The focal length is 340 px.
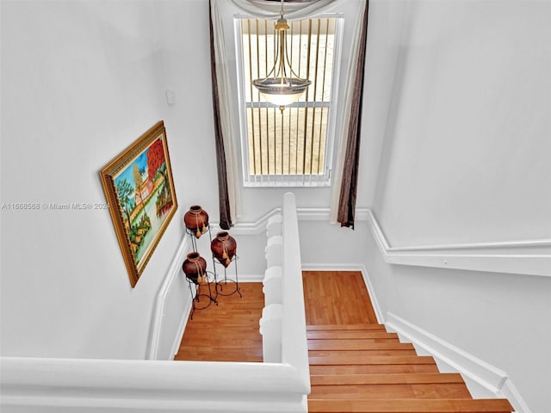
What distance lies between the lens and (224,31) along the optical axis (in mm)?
3100

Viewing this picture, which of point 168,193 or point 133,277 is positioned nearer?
point 133,277

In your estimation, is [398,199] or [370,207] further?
[370,207]

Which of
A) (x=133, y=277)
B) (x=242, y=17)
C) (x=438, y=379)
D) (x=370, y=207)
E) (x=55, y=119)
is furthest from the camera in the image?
(x=370, y=207)

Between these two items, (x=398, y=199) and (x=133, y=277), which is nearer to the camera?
(x=133, y=277)

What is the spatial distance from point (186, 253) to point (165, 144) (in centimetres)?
132

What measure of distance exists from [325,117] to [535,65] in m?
2.21

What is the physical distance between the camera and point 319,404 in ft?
5.05

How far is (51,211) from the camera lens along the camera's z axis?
159cm

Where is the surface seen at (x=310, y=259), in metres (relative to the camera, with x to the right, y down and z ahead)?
(0.45, 0.69, 4.40)

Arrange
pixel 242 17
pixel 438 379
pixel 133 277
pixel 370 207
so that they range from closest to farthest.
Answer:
pixel 438 379 → pixel 133 277 → pixel 242 17 → pixel 370 207

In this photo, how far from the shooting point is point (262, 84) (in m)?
2.21

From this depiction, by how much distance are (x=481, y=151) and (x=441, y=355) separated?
137 cm

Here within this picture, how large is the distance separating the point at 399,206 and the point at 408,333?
109 centimetres

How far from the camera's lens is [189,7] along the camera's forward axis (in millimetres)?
3004

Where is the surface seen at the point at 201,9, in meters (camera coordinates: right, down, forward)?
(-0.66, -1.74, 3.00)

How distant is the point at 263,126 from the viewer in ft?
11.9

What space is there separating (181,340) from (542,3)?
147 inches

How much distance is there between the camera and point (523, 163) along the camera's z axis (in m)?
1.57

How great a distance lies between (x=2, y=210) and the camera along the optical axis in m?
1.32

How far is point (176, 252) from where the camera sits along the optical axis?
3.48m

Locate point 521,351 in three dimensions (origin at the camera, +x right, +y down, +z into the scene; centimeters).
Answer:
(113, 67, 157)

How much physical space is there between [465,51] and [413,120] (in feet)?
2.66
